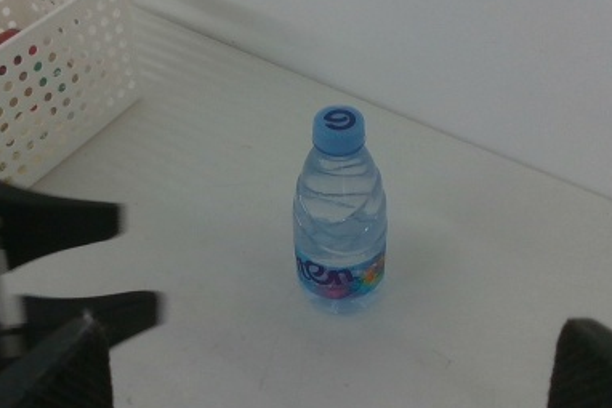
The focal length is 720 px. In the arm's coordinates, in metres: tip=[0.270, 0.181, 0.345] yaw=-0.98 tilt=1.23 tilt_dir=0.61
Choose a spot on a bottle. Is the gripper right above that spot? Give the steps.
Bottle: at (340, 213)
Going straight down, the gripper lands: below the image
Gap right in the image: about 0.015 m
Gap up in the image: about 0.270 m
Image right, in the arm's axes = (cos(yaw), sin(yaw)) = (cos(-0.98), sin(-0.98)) = (0.557, -0.830)
Image up, in the arm's axes = (-sin(yaw), cos(yaw)) = (0.830, 0.557)
Move = gap right * image right + gap up * image up = 0.015 * (0.557, -0.830) + 0.270 * (0.830, 0.557) = (0.232, 0.138) m
New position = tip + move = (0.270, 0.181) + (0.232, 0.138) = (0.502, 0.319) m
Length of the move = sqrt(0.232^2 + 0.138^2) = 0.270 m
Lined up (within 0.02 m)? 0.270 >= 0.02, so no
